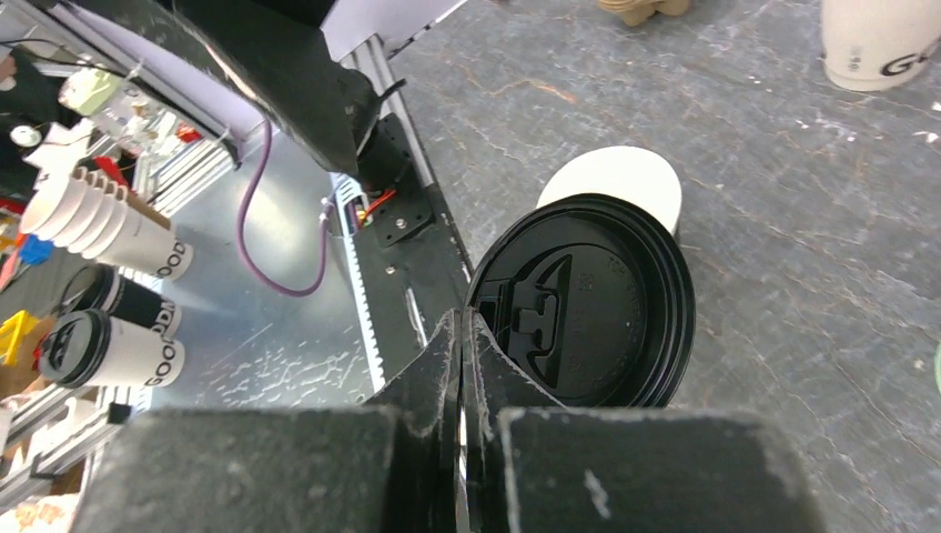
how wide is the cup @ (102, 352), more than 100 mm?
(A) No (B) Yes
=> (A) No
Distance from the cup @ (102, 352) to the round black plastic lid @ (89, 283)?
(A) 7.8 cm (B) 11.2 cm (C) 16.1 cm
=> (B) 11.2 cm
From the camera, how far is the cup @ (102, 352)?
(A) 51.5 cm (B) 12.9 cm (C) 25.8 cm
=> (A) 51.5 cm
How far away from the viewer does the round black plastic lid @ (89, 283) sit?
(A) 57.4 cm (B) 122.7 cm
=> (A) 57.4 cm
